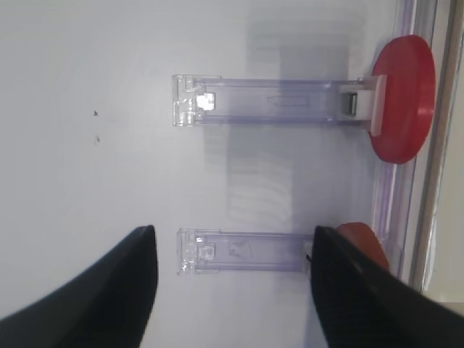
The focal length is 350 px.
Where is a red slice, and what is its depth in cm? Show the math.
Location: (404, 98)
Opposite edges: (400, 163), (406, 36)
Apparent size = √((406 - 400)² + (163 - 36)²) = 127 px
Actual size ≈ 7.6 cm
Distance = focal length · actual size / apparent size = 350 · 7.6 / 127 = 20.9 cm
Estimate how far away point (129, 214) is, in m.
0.297
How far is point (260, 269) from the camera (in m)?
0.307
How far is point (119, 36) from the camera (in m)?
0.267
